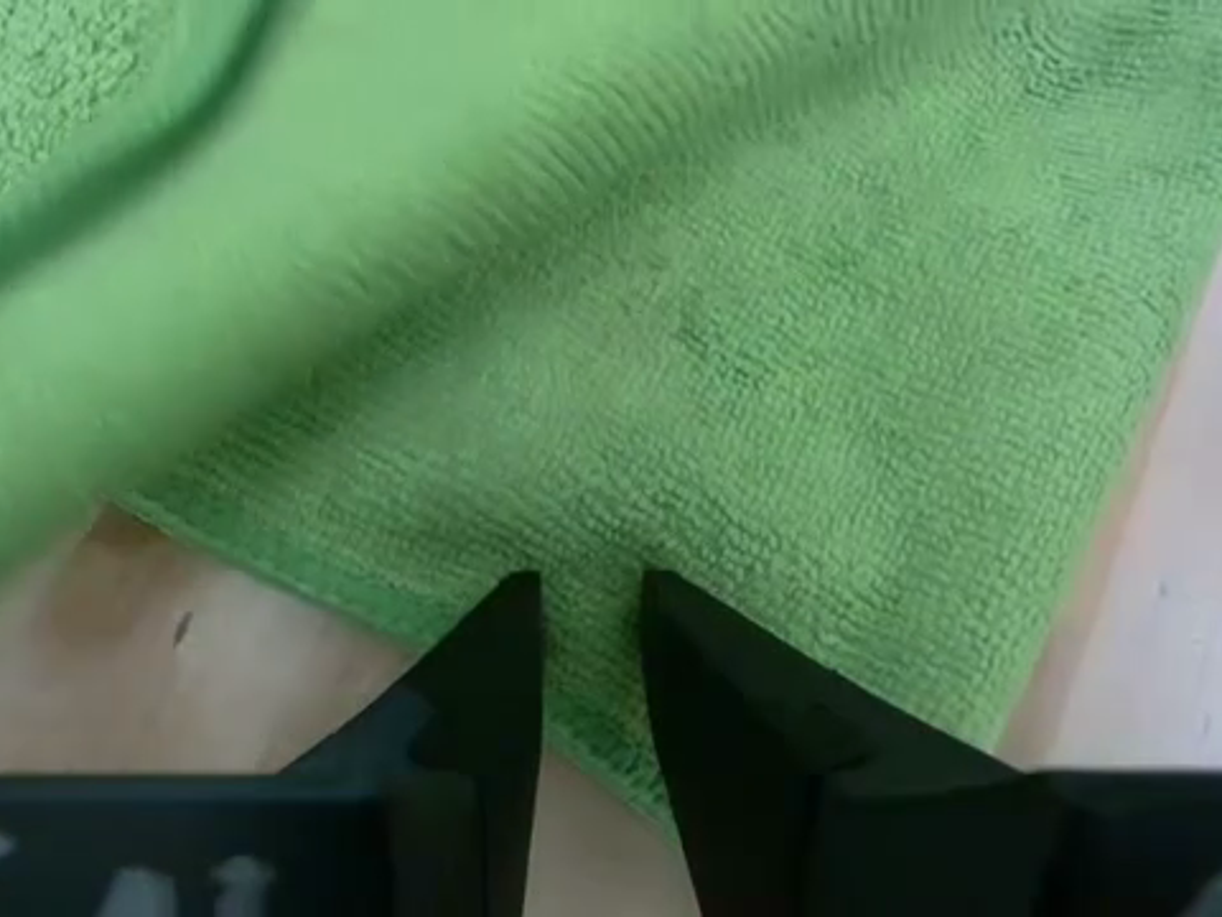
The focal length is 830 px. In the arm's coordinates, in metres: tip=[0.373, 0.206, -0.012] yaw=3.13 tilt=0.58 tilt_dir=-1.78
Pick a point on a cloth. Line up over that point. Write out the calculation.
Cloth: pixel (589, 625)
Going straight down, the gripper lands at: (582, 611)
Error right in the image ≈ -0.001 m
Error up in the image ≈ -0.002 m
Image right, in the arm's axes = (cos(yaw), sin(yaw)) = (cos(3.13), sin(3.13)) = (-1.000, 0.012)
Image up, in the arm's axes = (-sin(yaw), cos(yaw)) = (-0.012, -1.000)
Move = error right × image right + error up × image up = -0.001 × (-1.000, 0.012) + (-0.002) × (-0.012, -1.000) = (0.001, 0.002) m
Goal = tip + move = (0.373, 0.206) + (0.001, 0.002) = (0.374, 0.208) m
Length of the move = √(0.001² + 0.002²) = 0.002 m
Lined up before the move (within 0.02 m)? 0.002 < 0.02, so yes
